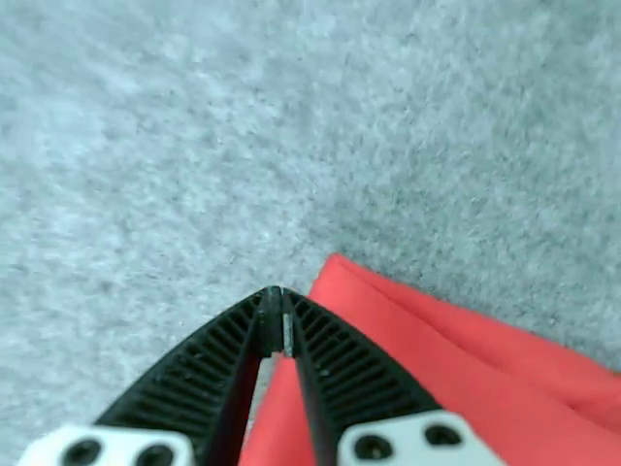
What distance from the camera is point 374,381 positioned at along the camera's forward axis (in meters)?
0.090

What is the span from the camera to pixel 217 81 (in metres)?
0.143

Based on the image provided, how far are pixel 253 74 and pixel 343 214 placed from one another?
5.6 centimetres

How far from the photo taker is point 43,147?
145 millimetres

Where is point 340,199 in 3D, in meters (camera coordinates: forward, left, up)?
(0.155, -0.014, 0.010)

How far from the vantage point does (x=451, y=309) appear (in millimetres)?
159

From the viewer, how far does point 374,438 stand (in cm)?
7.4

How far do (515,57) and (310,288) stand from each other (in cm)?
10.3

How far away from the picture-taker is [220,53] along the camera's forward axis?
14.1 cm

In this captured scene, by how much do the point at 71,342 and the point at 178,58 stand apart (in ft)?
0.356

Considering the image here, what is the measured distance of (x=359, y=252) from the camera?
0.159 m

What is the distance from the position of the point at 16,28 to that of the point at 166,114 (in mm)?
50

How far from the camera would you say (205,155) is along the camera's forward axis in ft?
0.491

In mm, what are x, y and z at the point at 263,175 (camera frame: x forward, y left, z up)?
(152, 12, 18)

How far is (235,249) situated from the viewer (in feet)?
0.522

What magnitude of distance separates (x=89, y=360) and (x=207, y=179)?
0.082 m

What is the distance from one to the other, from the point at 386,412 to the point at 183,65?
117mm

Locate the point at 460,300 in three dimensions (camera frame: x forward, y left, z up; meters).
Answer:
(0.162, -0.059, -0.027)
